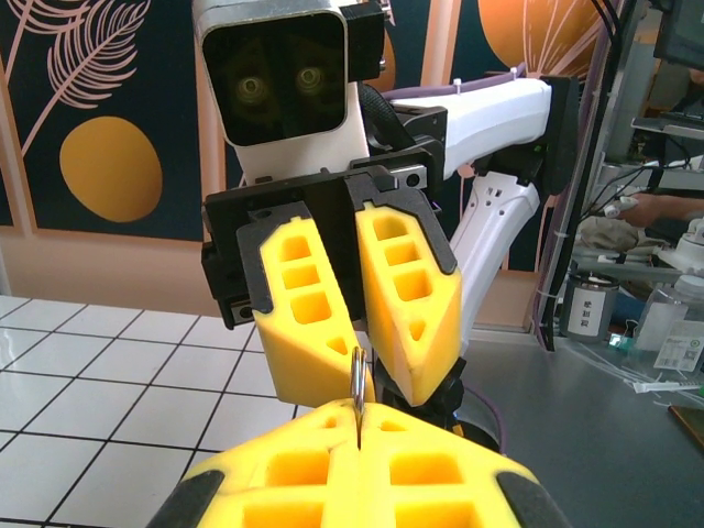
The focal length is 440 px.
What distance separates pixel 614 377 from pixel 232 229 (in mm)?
703

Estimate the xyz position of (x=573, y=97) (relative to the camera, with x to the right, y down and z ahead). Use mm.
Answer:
(212, -161, 410)

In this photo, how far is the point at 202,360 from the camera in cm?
63.6

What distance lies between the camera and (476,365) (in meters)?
0.676

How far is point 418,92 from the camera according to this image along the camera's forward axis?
344 millimetres

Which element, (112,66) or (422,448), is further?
(112,66)

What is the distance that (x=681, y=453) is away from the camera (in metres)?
0.529

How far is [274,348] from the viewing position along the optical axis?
121 millimetres

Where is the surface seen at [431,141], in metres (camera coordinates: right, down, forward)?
(0.053, -0.082, 0.284)

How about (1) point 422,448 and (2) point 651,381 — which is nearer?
(1) point 422,448

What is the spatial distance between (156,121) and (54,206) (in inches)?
10.02

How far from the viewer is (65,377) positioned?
57.2 cm

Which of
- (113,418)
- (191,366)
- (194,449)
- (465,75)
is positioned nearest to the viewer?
(194,449)

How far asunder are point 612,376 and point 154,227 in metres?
0.800

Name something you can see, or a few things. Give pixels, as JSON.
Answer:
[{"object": "keyring", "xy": [360, 380]}]

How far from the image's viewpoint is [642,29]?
1.921 feet

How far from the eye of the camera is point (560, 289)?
0.735 meters

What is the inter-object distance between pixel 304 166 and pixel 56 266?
0.824m
